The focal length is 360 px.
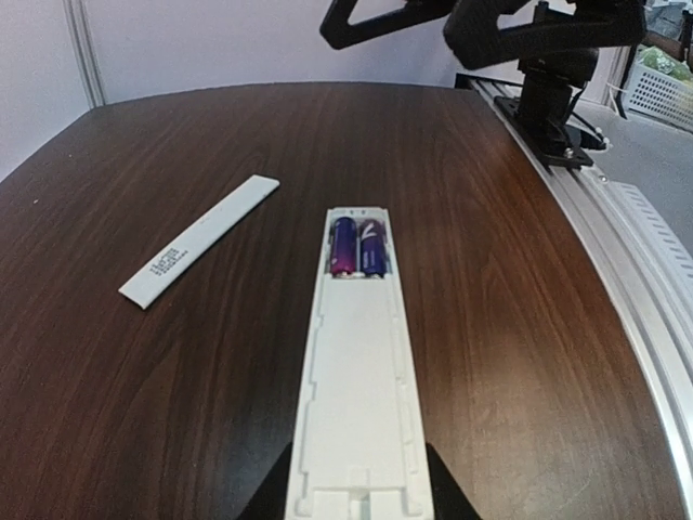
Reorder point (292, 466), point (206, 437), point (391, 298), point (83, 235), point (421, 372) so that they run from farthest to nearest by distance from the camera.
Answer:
point (83, 235) > point (421, 372) > point (206, 437) > point (391, 298) > point (292, 466)

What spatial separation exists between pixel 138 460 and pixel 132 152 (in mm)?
359

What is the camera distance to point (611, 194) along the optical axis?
30.0 centimetres

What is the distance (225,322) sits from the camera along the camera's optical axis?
0.194 meters

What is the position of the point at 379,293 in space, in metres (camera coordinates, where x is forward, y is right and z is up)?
(0.118, 0.008, -0.007)

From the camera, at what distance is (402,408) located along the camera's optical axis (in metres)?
0.081

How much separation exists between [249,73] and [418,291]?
54.5cm

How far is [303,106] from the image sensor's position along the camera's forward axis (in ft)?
1.413

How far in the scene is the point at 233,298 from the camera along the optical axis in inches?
8.11

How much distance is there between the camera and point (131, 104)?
0.508 meters

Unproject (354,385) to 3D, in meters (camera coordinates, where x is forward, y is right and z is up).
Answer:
(0.087, 0.000, -0.028)

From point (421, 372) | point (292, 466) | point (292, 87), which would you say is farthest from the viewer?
point (292, 87)

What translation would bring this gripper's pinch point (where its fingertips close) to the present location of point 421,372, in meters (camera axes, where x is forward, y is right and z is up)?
(0.081, 0.031, 0.003)

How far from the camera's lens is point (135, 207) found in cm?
27.6

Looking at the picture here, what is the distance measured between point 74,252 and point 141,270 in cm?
8.9

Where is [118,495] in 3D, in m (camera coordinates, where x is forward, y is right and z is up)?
(0.120, -0.108, -0.102)

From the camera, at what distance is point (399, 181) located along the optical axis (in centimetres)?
29.8

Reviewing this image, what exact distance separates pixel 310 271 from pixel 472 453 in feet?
0.454

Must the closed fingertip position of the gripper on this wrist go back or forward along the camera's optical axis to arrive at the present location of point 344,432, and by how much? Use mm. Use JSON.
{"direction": "back", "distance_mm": 18}

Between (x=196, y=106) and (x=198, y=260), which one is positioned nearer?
(x=198, y=260)

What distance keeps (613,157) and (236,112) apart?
48.9 cm

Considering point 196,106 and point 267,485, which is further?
point 196,106

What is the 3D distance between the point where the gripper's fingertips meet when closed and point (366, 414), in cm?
2.4

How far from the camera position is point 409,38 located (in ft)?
1.667

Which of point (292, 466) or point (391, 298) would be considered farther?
point (391, 298)

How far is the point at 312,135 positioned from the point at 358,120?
0.066m

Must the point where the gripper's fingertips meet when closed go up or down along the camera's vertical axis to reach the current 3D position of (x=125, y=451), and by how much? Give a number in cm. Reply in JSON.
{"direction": "down", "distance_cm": 3.3}
